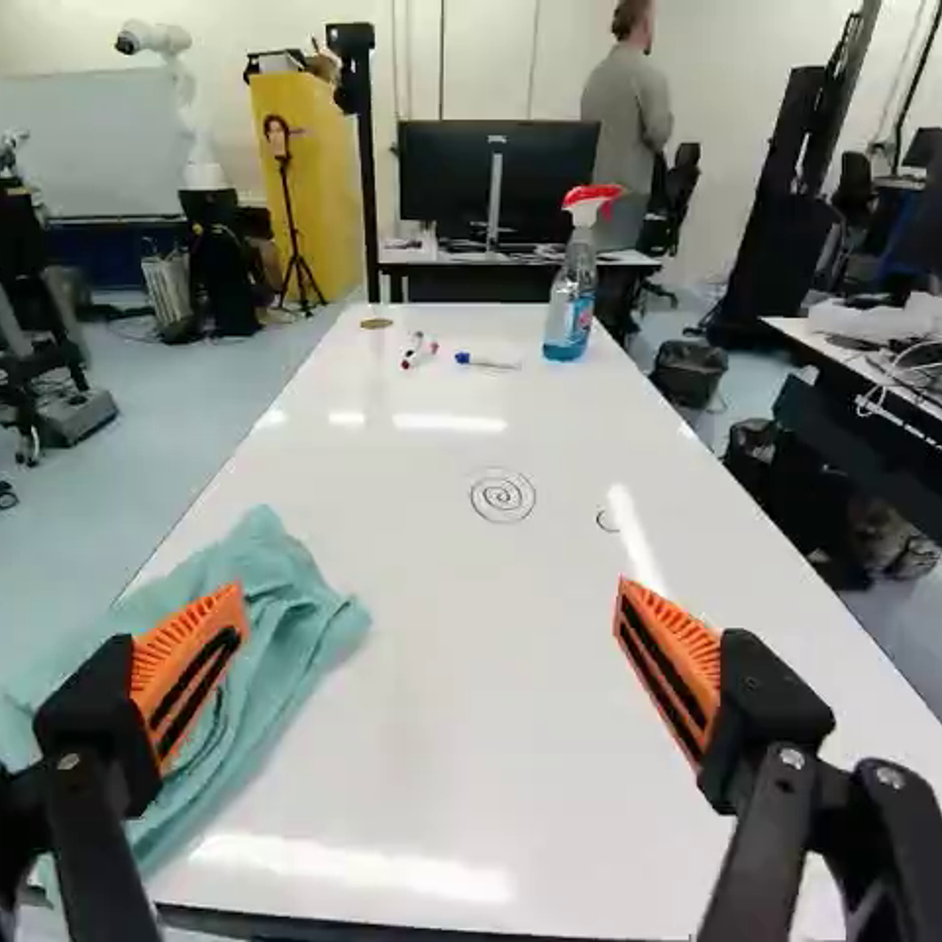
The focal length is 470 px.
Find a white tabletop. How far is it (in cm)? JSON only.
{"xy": [446, 784], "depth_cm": 25.8}
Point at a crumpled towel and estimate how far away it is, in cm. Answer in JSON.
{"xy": [287, 609], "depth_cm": 32.8}
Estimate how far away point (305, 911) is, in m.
0.215
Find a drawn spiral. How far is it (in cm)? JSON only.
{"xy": [501, 497], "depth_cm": 50.2}
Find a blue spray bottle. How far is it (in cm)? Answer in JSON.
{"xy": [570, 293], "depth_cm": 79.2}
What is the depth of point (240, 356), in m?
3.242
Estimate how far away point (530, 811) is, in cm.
24.8
